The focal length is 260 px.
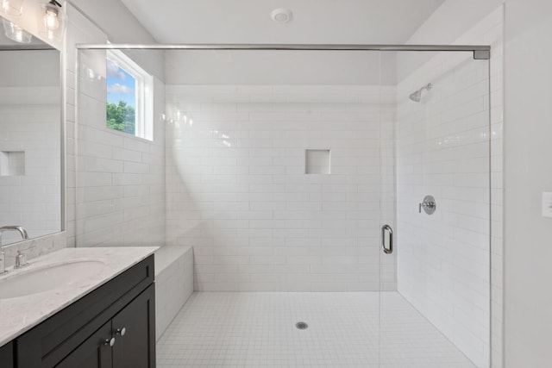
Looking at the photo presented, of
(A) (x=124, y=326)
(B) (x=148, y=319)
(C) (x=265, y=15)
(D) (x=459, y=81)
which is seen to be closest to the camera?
(A) (x=124, y=326)

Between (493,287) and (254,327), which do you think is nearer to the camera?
(493,287)

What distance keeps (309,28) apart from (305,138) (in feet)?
3.14

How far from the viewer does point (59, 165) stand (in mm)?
1515

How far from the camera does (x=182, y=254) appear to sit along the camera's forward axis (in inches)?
89.5

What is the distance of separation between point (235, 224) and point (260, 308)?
29.9 inches

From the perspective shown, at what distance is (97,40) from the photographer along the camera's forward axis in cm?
181

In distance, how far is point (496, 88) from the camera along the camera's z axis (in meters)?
1.57

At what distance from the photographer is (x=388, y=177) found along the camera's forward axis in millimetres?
2125

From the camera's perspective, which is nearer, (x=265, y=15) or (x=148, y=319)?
(x=148, y=319)

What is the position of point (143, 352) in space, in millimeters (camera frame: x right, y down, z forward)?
(-668, 849, 1334)

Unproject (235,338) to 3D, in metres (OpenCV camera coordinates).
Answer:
(-0.30, 1.17, 2.00)

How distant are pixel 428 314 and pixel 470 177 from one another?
3.55 ft

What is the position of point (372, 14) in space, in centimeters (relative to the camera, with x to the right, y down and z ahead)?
(78, -137, 213)

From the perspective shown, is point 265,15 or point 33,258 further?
point 265,15

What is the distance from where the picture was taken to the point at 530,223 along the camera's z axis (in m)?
1.38

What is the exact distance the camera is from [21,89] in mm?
1264

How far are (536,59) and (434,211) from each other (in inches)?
42.0

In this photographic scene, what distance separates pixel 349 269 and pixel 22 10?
104 inches

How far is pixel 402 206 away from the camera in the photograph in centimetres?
209

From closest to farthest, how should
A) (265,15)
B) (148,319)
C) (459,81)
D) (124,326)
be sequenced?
(124,326)
(148,319)
(459,81)
(265,15)

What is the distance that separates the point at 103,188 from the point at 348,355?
2.04 m

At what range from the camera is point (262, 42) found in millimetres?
2525
